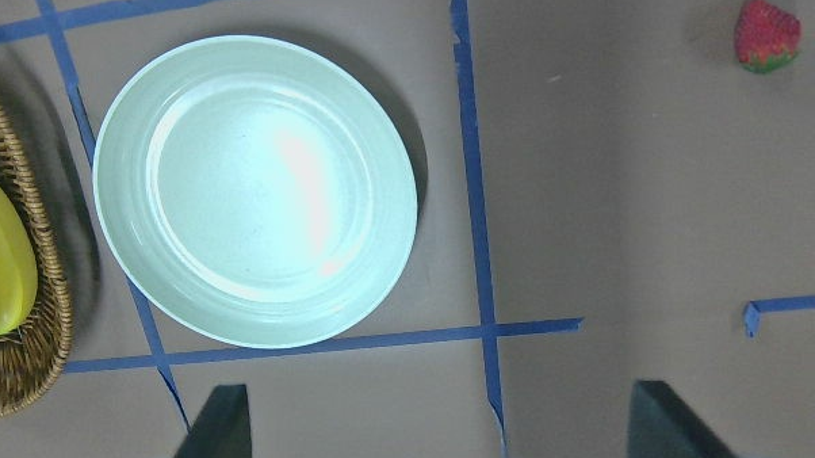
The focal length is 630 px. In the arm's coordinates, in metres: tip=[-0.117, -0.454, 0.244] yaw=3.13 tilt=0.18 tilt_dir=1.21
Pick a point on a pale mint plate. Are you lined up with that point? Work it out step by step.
Pale mint plate: at (253, 180)
Spot straight below the gripper: (443, 158)
Error right in the image ≈ -0.118 m
Error up in the image ≈ -0.011 m
Image right, in the arm's axes = (cos(yaw), sin(yaw)) = (cos(3.13), sin(3.13)) = (-1.000, 0.012)
Image up, in the arm's axes = (-sin(yaw), cos(yaw)) = (-0.012, -1.000)
Move = error right * image right + error up * image up = -0.118 * (-1.000, 0.012) + (-0.011) * (-0.012, -1.000) = (0.118, 0.010) m
Goal = tip + move = (-0.117, -0.454) + (0.118, 0.010) = (0.001, -0.444) m
Distance to move = sqrt(0.118^2 + 0.010^2) = 0.118 m
Lined up (within 0.02 m)? 0.118 >= 0.02, so no
